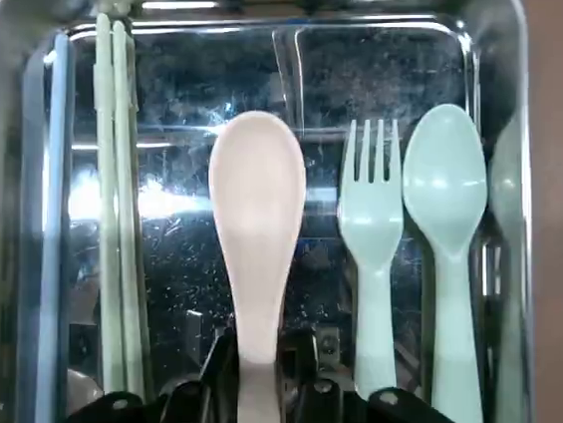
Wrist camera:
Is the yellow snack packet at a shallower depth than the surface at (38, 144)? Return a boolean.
I don't see a yellow snack packet.

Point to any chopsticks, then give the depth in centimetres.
(114, 225), 16 cm

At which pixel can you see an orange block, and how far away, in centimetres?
I can't spot any orange block.

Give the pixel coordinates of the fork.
(371, 215)

